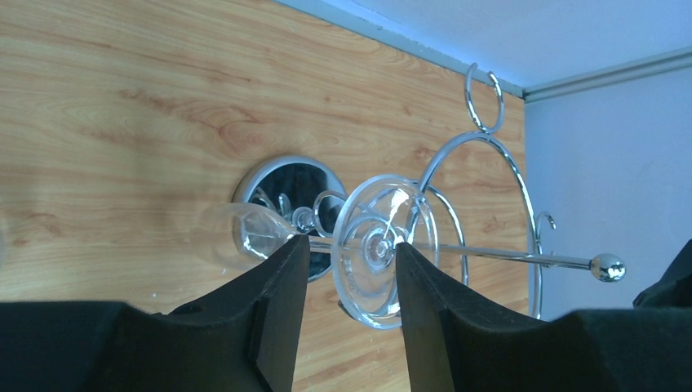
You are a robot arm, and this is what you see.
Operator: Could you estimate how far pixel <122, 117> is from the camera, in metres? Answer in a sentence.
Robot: Pixel <122, 117> appears at a camera distance of 0.298 metres.
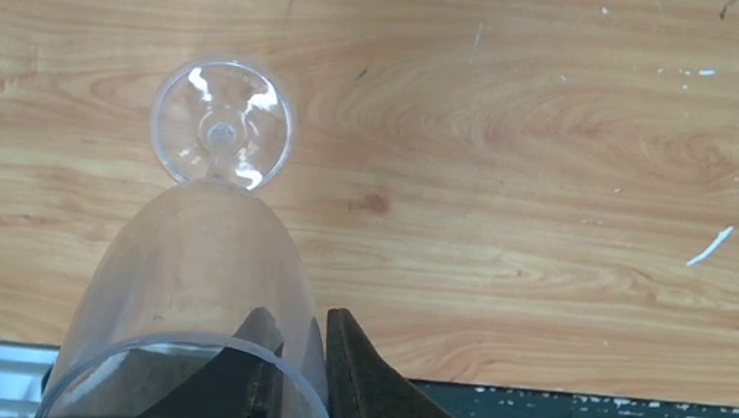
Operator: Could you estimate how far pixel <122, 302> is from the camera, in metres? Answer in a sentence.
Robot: Pixel <122, 302> appears at a camera distance of 0.124 metres.
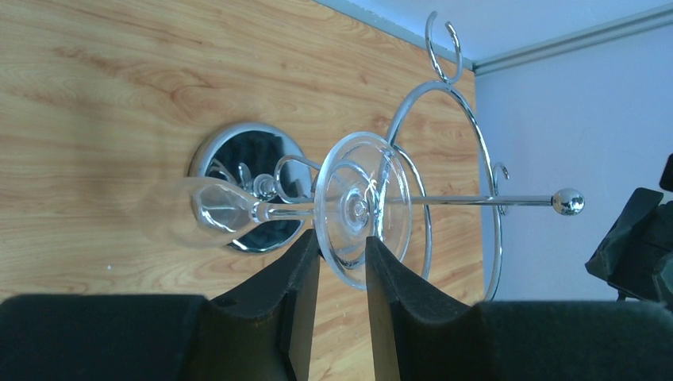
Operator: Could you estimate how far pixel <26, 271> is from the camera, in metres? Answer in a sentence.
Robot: Pixel <26, 271> appears at a camera distance of 0.250 metres.
